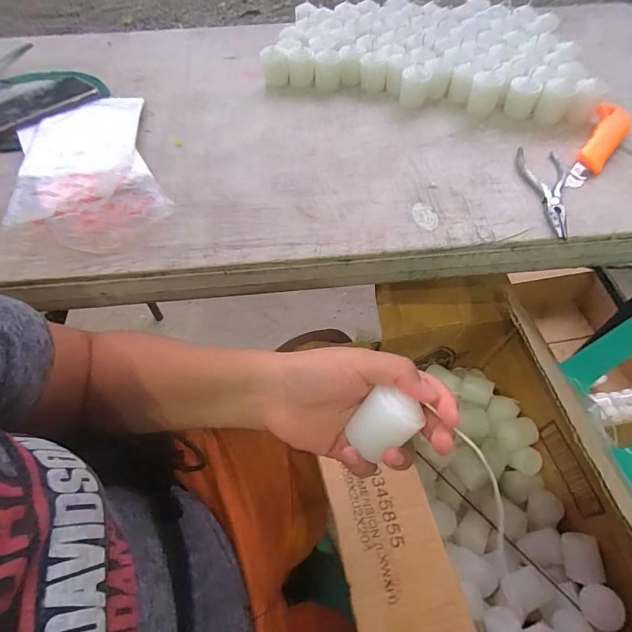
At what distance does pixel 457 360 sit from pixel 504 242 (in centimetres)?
23.6

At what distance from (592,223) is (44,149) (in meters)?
0.610

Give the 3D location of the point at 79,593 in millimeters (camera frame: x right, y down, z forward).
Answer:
(-125, 146, 213)

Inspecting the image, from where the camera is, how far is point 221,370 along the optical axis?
0.961 feet

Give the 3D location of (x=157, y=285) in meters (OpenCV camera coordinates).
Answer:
(-0.156, -0.030, 0.399)

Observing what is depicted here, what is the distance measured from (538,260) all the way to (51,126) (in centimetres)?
59.7

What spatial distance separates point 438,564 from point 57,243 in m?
0.461

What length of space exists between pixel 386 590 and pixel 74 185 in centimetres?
48.9

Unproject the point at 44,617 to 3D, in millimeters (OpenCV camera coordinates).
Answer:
(-131, 145, 195)

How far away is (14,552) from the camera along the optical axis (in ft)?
0.634

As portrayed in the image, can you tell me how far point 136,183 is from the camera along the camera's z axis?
1.381ft

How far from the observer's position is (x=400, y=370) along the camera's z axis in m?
0.253

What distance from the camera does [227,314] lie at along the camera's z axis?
0.550 metres

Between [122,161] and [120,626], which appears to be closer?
[120,626]

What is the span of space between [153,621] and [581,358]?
0.623 meters

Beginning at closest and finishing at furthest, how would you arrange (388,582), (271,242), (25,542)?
1. (25,542)
2. (388,582)
3. (271,242)

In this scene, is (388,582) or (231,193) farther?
(231,193)

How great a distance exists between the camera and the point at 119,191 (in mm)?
410

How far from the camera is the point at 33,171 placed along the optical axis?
44.1 cm

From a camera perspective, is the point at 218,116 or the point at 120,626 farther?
the point at 218,116

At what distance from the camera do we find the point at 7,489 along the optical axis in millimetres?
206

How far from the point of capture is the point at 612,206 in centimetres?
44.5

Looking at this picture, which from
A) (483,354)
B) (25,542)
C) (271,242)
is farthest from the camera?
(483,354)
